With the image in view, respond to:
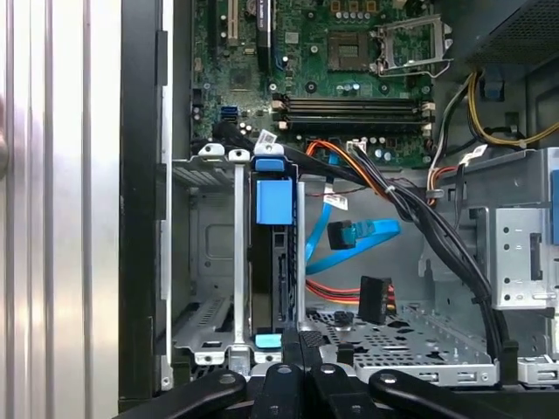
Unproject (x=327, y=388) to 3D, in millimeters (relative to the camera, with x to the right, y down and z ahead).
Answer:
(15, 52, 103)

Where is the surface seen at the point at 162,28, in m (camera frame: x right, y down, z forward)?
(-0.066, -0.106, 0.196)

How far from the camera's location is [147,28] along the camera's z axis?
0.189 meters

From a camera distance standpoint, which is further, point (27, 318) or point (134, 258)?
point (27, 318)

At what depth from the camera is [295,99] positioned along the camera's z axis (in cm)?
33.9

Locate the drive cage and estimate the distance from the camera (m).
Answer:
(219, 263), 0.357 m

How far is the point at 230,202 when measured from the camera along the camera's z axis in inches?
14.13

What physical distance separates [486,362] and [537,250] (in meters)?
0.075

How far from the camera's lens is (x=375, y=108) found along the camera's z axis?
0.343 meters

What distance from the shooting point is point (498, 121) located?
0.365 metres

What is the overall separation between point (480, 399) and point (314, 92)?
11.30 inches

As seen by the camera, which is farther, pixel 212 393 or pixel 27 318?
pixel 27 318

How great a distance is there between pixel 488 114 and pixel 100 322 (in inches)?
18.26

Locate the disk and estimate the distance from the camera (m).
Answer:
(278,263), 0.210 m

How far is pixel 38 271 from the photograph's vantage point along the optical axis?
357mm

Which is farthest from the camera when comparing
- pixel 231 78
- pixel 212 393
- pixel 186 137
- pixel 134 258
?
pixel 231 78

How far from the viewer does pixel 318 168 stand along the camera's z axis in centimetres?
28.9

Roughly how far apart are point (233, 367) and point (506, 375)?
158 mm

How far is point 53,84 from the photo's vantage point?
0.362 metres
